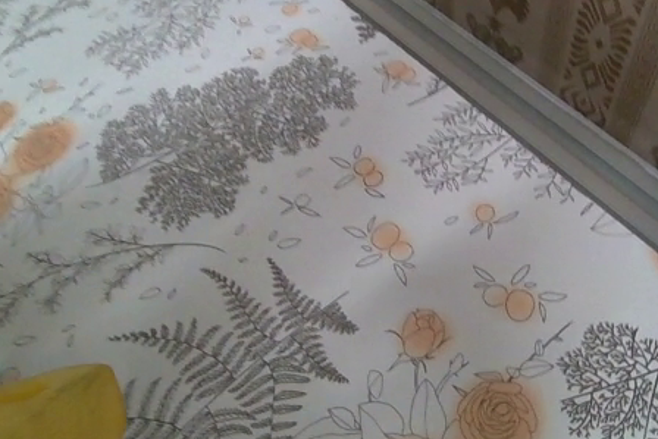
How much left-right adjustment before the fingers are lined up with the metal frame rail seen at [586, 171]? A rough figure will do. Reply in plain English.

It's 3 inches right.

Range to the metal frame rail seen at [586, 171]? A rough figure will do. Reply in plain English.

It's 11 inches away.

